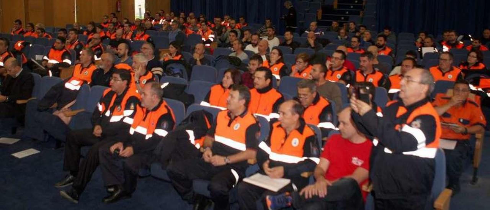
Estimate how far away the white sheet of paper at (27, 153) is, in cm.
569.1
